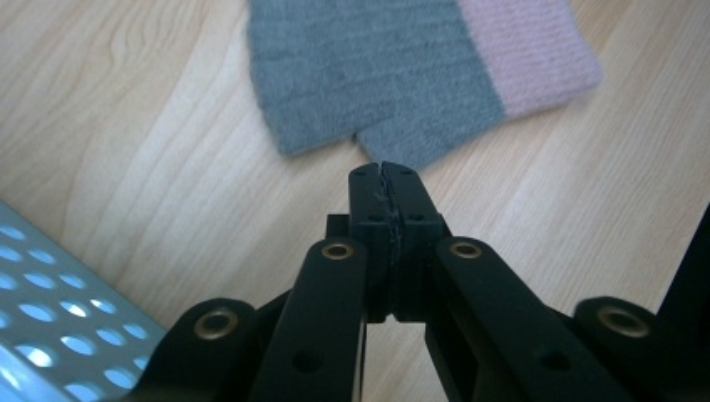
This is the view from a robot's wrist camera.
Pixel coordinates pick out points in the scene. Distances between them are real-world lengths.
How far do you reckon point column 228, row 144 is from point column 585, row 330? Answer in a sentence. Measured in 3D, the distance from point column 228, row 144 to point column 585, row 330 is 0.153 m.
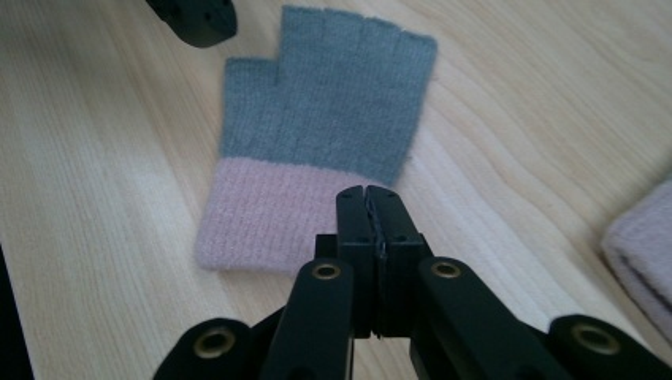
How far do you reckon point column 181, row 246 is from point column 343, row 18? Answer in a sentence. Measured in 3D, the distance from point column 181, row 246 to point column 343, row 18 is 0.152 m.
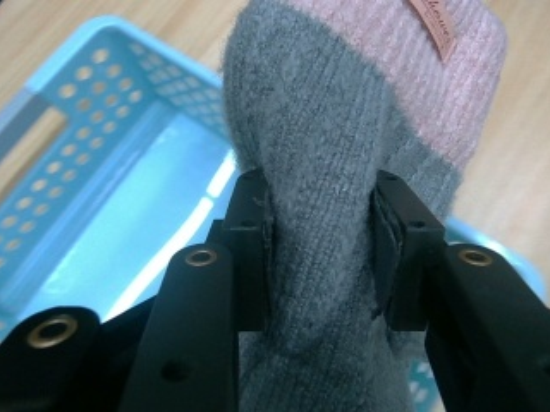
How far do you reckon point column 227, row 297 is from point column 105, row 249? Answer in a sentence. Measured in 3D, the distance from point column 227, row 297 to point column 105, row 249 is 0.246 m.
